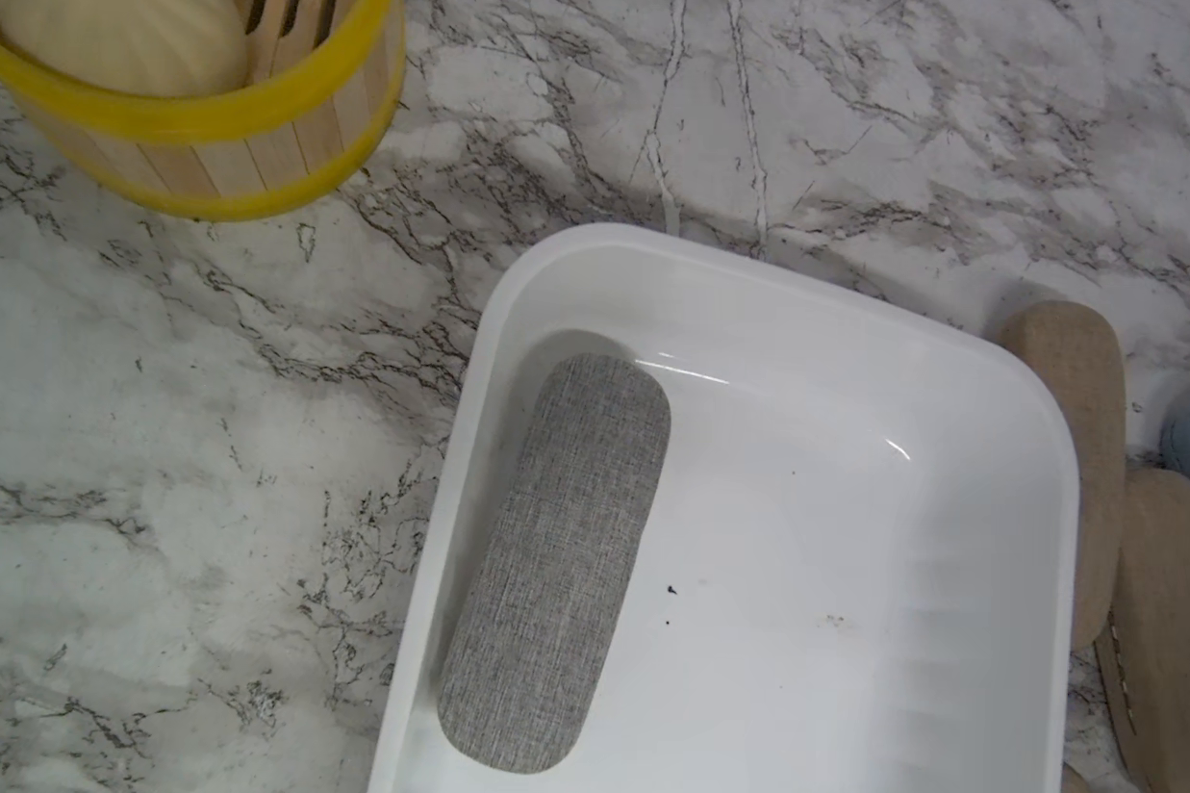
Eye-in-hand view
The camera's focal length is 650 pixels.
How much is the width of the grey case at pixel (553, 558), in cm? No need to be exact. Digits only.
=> 6
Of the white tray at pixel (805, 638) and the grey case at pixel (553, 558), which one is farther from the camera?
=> white tray
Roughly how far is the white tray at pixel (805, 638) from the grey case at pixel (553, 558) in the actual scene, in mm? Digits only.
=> 135
